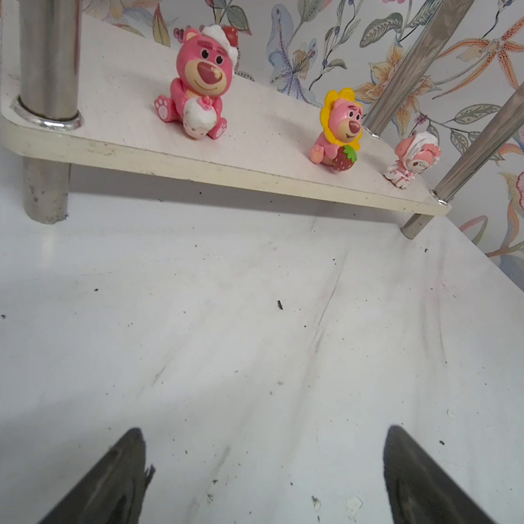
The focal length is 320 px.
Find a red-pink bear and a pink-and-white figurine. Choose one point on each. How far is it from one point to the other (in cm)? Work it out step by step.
Red-pink bear: pixel (207, 56), depth ≈ 19.9 cm
Pink-and-white figurine: pixel (418, 153), depth ≈ 35.5 cm
Gap across the image ≈ 20.9 cm
Depth gap = 35.5 − 19.9 = 15.6 cm
Straight-line distance = √(gap across the image² + depth gap²) = √(20.9² + 15.6²) = 26.1 cm
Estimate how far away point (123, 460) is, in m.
0.08
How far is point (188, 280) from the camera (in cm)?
22.6
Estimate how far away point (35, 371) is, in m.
0.15
